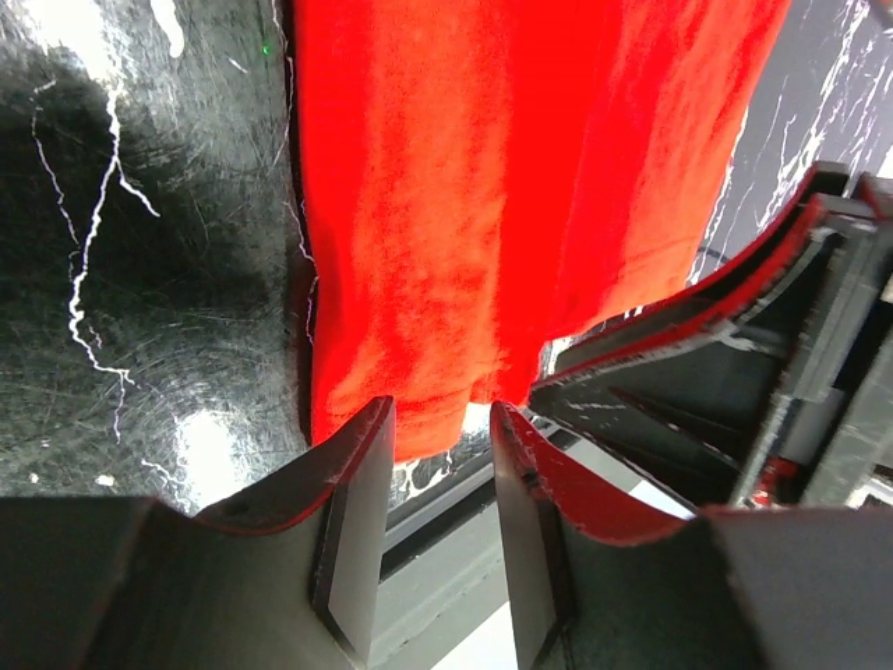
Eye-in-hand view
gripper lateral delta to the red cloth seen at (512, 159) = 2.2 cm to the right
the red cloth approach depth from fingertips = 7.4 cm
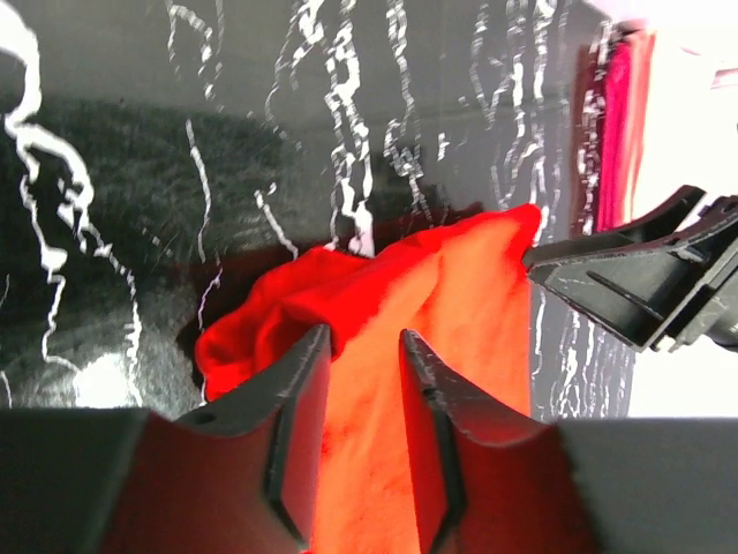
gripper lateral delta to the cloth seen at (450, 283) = 4.6 cm to the right
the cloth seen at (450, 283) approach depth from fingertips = 8.1 cm
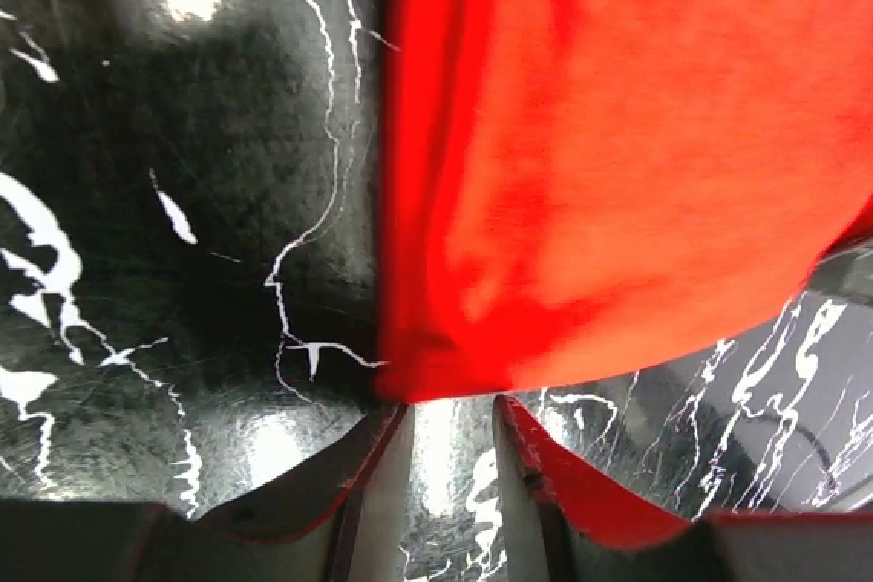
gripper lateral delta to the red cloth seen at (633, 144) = 4.3 cm to the right
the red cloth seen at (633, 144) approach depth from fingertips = 4.1 cm
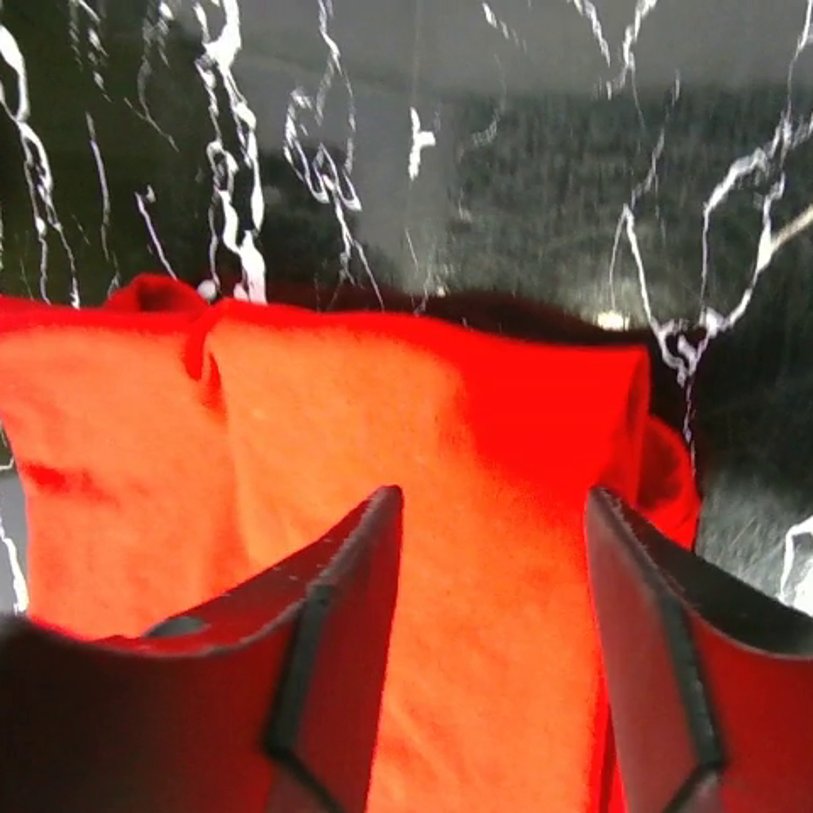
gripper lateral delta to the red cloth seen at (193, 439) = 9.5 cm to the left
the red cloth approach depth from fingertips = 4.8 cm
